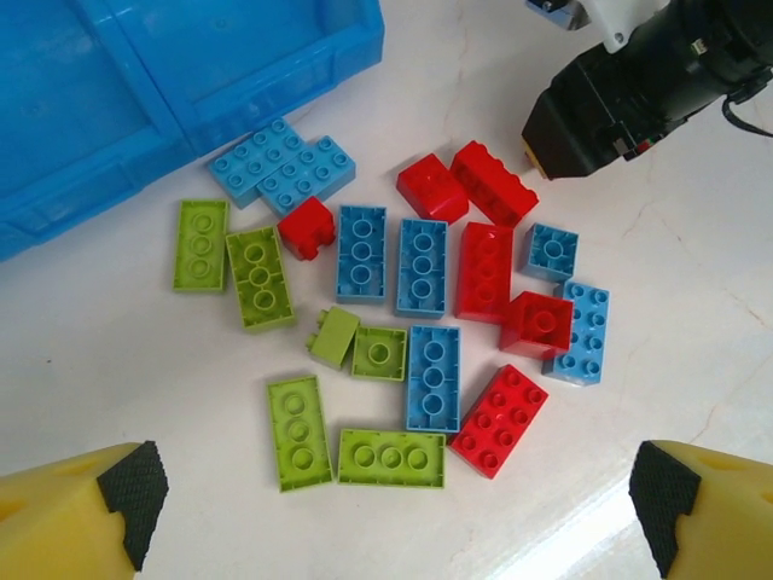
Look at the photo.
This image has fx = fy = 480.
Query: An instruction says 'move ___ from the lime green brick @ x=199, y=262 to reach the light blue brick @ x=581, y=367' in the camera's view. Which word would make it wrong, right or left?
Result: left
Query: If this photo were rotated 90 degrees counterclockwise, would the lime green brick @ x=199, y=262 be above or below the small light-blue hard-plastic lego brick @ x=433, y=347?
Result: below
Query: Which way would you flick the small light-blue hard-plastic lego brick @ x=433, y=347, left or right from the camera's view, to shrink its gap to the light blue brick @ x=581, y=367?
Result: right
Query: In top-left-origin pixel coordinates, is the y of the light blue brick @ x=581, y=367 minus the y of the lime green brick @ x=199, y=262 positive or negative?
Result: positive
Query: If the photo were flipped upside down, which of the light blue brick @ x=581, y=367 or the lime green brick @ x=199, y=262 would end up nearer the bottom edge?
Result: the lime green brick
